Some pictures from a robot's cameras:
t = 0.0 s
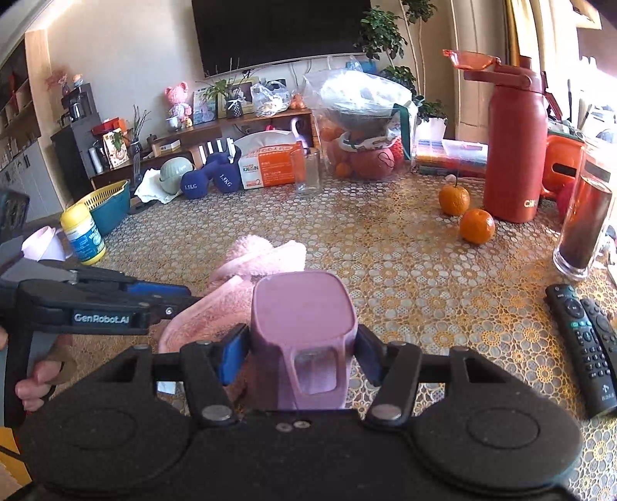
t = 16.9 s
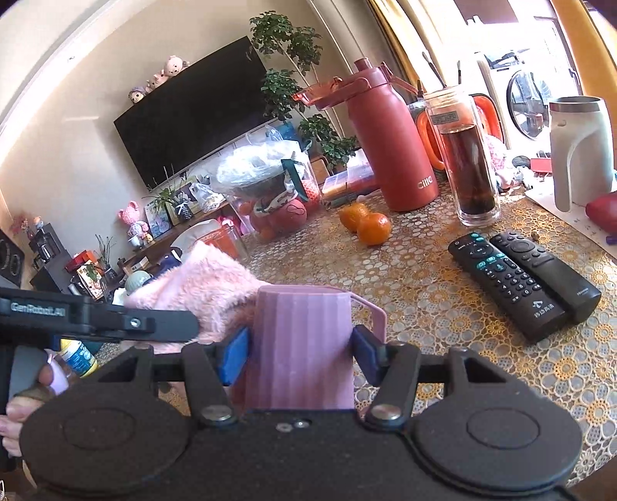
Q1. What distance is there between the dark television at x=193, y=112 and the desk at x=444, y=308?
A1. 80.1 inches

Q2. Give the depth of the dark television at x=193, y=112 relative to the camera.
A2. 66.9 inches

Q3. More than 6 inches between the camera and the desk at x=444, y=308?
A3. Yes

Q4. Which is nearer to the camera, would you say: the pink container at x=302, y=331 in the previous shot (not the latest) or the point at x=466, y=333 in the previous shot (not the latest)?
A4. The pink container at x=302, y=331 in the previous shot (not the latest)

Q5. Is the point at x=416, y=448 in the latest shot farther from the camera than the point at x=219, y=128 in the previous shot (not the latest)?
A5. No

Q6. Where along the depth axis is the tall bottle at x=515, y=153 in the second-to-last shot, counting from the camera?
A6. 12.1 inches

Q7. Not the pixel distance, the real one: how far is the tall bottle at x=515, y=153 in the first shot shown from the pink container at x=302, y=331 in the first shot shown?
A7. 16.0 inches

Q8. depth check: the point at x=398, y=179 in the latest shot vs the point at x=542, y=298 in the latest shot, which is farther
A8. The point at x=398, y=179 in the latest shot

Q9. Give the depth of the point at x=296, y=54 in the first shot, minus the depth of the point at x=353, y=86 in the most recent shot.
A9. 44.1 inches

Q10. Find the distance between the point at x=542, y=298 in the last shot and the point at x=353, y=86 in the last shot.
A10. 14.6 inches

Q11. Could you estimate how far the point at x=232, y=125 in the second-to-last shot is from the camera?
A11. 69.7 inches

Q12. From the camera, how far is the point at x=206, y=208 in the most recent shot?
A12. 69.1 inches

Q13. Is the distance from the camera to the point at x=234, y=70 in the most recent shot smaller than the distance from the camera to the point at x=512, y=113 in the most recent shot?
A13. No

